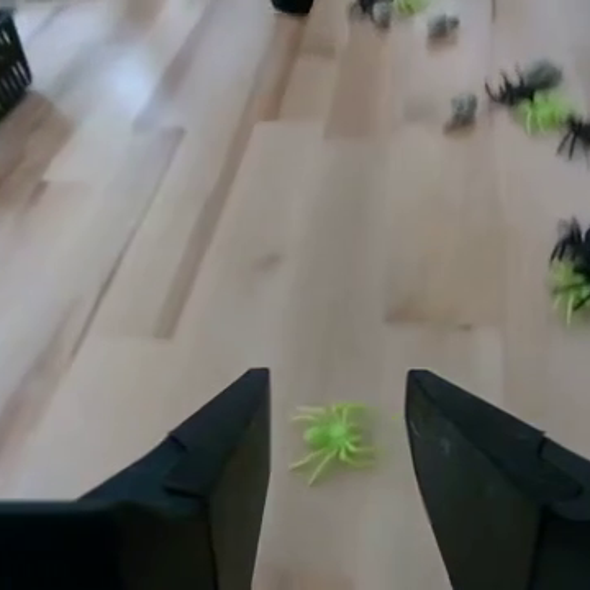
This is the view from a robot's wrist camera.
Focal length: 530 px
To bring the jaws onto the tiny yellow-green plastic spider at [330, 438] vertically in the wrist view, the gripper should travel 5.1 centimetres down.
